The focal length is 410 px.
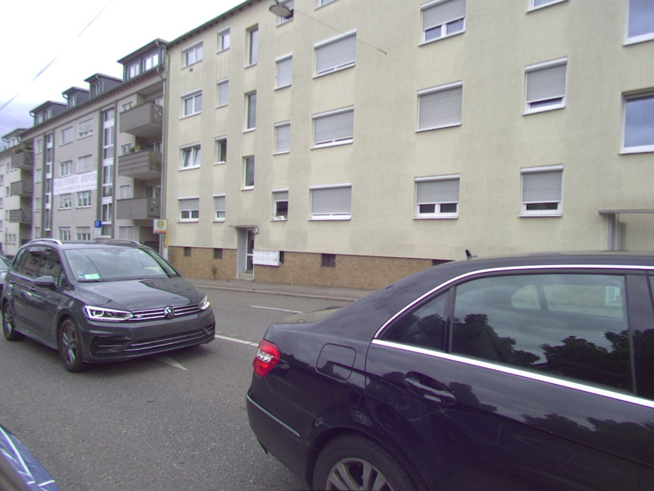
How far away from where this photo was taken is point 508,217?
11.9 meters

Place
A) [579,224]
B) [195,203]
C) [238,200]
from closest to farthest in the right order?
[579,224], [238,200], [195,203]

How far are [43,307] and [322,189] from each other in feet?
39.6

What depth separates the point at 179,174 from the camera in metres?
23.7

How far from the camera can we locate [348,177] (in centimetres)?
1579

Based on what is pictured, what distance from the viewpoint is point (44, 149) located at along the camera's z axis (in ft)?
128

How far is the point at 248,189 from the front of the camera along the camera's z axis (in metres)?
19.9

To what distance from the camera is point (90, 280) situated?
17.8 ft

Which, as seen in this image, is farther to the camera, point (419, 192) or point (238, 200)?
point (238, 200)

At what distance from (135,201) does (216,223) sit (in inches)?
279

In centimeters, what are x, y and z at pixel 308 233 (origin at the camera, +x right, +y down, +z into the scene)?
(-77, -47, 1708)

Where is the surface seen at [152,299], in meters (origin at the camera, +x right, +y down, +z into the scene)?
(-2.25, 0.68, 5.31)

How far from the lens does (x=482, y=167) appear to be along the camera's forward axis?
12.4m

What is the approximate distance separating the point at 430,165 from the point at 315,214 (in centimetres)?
539

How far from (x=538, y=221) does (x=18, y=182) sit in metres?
52.0

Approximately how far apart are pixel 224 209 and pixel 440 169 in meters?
11.9

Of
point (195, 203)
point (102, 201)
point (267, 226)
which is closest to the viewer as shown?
point (267, 226)

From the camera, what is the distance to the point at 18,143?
4707 centimetres

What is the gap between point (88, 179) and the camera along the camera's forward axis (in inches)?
1277

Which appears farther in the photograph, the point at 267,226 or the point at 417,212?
the point at 267,226

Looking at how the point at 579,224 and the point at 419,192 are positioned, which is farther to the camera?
the point at 419,192

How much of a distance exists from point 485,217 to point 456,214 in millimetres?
1020

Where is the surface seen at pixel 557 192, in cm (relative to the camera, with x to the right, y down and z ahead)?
(643, -142, 1122)
